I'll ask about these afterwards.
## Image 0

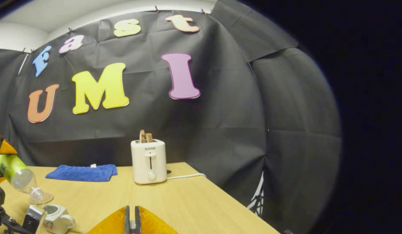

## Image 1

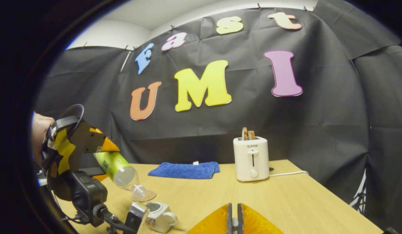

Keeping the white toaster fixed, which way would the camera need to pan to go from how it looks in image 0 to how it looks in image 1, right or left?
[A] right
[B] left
B

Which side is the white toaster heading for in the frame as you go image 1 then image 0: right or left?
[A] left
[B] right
A

